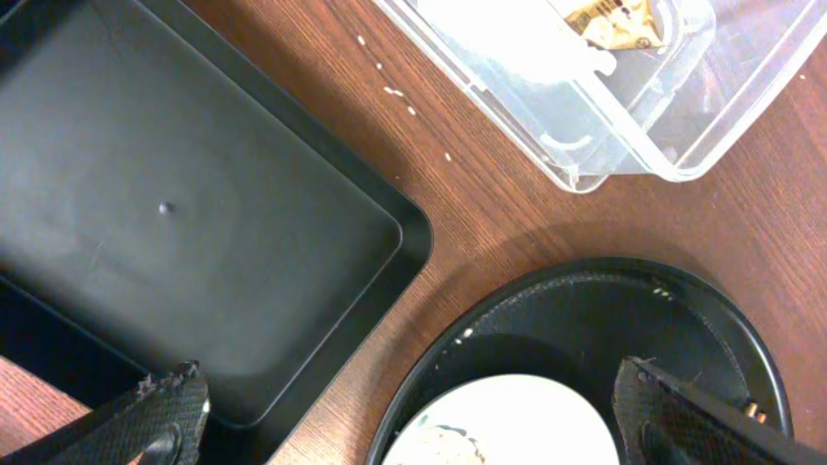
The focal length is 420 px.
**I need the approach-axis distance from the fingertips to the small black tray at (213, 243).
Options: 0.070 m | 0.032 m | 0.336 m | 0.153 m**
0.153 m

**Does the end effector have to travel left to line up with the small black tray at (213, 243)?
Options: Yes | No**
Yes

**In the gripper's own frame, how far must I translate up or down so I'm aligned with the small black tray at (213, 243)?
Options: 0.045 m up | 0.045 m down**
0.045 m down

